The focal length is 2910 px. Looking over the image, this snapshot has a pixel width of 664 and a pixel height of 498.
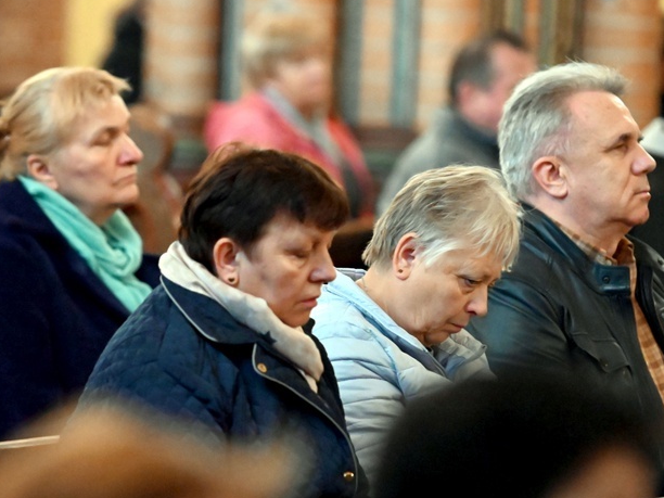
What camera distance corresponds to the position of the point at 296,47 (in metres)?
10.6

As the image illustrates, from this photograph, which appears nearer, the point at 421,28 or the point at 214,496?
the point at 214,496

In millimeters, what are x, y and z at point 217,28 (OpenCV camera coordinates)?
(-484, -931, 12319)

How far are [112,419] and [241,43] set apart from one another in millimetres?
9584

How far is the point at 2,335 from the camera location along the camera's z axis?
6.21m

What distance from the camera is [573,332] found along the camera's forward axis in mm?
5879

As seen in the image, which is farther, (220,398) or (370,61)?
(370,61)

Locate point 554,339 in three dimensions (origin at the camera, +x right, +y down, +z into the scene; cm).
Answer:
(45, 18, 584)

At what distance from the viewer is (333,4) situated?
480 inches

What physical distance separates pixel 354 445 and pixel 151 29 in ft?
24.0

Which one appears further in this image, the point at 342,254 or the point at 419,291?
the point at 342,254

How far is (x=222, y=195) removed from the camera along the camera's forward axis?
471 centimetres

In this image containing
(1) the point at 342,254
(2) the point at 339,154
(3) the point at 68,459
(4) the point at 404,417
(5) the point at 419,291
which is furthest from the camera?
(2) the point at 339,154

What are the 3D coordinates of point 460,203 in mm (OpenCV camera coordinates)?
(238, -84, 5401)

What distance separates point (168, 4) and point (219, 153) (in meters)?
7.05

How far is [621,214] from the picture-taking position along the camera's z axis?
616cm

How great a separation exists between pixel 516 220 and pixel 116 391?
4.00 feet

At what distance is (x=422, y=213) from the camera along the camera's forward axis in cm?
540

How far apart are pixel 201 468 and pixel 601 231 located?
13.6 ft

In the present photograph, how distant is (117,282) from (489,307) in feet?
3.95

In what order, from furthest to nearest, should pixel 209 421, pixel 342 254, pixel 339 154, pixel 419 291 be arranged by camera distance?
pixel 339 154
pixel 342 254
pixel 419 291
pixel 209 421

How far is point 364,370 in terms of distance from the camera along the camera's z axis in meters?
5.18

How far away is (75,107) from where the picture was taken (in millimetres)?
6883
